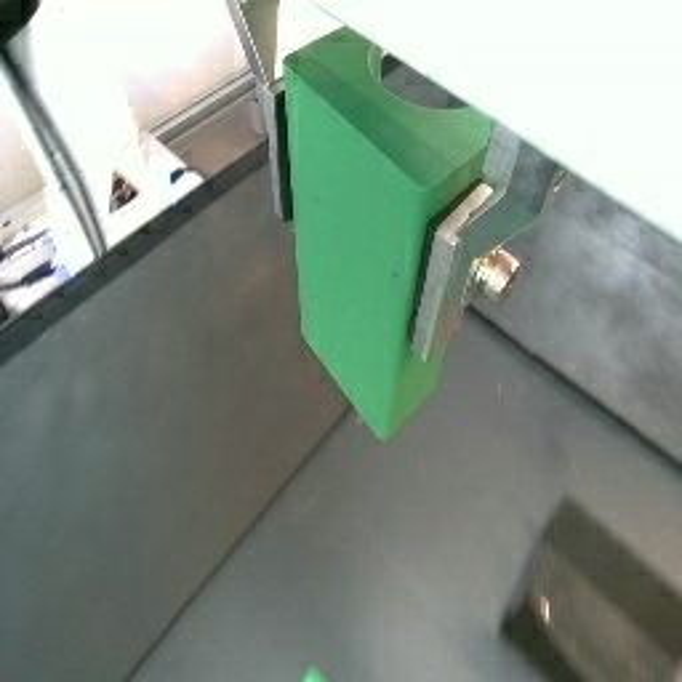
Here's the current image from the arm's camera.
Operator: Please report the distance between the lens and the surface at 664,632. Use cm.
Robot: 34.0 cm.
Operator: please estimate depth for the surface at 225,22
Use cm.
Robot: The surface at 225,22 sits about 85.4 cm away.
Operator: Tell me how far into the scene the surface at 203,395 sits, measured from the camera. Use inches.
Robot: It's roughly 14.7 in from the lens.
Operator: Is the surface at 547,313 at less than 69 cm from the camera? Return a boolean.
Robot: True
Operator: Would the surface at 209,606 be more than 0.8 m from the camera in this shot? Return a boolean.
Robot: False
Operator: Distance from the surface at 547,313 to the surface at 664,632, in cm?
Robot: Close to 24.9 cm.
